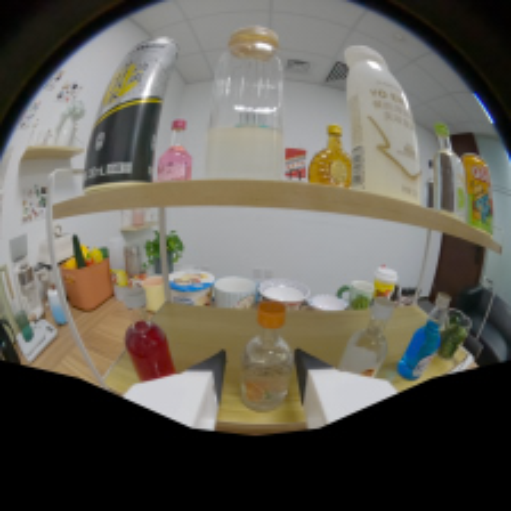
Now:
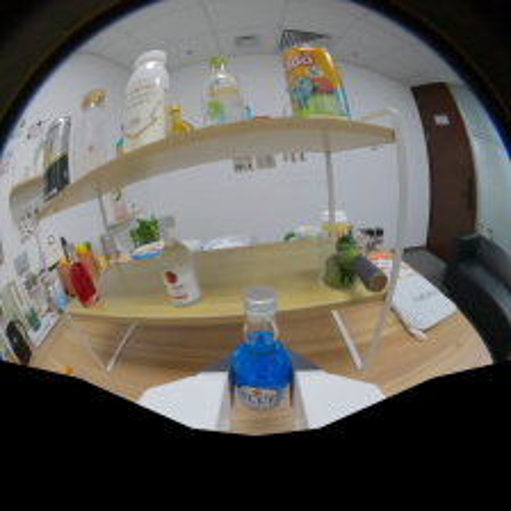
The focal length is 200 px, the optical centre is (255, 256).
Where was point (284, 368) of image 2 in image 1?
on the gripper
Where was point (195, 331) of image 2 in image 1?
hidden
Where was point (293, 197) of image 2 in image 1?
[315, 237]
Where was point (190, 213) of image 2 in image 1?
[208, 235]
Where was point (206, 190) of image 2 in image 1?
[229, 215]
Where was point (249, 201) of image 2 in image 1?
[271, 235]
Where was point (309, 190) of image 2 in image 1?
[331, 233]
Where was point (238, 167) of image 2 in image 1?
hidden
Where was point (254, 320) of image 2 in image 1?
moved
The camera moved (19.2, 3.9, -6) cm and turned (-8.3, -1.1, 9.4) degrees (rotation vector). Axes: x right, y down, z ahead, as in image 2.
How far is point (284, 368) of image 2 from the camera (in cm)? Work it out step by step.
In image 1: it moves with the camera, so can't triangulate
Depth ~ 10.4 cm
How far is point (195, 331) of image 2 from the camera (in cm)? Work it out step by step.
In image 1: hidden, so can't triangulate
Depth ~ 39.1 cm
